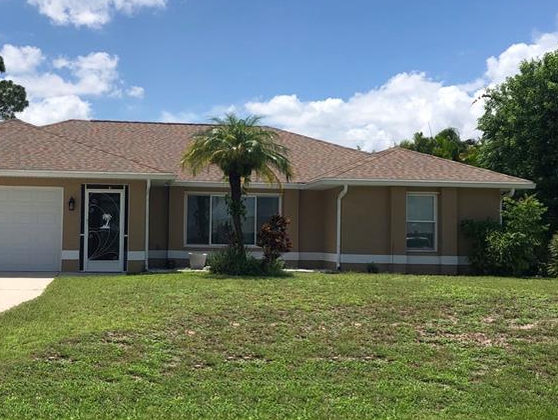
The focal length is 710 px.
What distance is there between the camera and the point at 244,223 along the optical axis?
2085 cm

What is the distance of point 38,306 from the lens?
11646 millimetres

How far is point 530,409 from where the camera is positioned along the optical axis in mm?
7909

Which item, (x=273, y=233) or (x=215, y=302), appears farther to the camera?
(x=273, y=233)

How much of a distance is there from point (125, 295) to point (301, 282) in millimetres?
3849

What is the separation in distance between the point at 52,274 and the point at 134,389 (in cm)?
1030

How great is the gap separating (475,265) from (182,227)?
831cm

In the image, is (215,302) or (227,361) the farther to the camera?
(215,302)

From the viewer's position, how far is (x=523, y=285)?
49.5 feet

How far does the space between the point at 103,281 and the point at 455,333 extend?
7763 mm

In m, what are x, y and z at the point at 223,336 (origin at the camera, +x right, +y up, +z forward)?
(-0.77, -1.73, 9.63)

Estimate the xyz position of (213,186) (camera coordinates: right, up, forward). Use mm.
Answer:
(-1937, 682, 20508)

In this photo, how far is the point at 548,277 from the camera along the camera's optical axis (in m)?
19.0

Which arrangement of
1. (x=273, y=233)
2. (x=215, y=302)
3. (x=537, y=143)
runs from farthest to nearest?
1. (x=537, y=143)
2. (x=273, y=233)
3. (x=215, y=302)

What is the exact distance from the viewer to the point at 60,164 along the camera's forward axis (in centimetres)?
1764

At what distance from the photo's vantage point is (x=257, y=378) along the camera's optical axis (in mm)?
8272

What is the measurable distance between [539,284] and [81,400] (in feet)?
36.5

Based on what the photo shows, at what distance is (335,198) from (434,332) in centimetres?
1038

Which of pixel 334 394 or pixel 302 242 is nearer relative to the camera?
pixel 334 394

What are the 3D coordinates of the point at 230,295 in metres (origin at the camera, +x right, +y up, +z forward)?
(-0.87, -1.50, 12.35)

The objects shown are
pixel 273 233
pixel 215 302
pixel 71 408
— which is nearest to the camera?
pixel 71 408

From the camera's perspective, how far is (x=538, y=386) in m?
8.62

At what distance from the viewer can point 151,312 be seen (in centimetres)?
1073
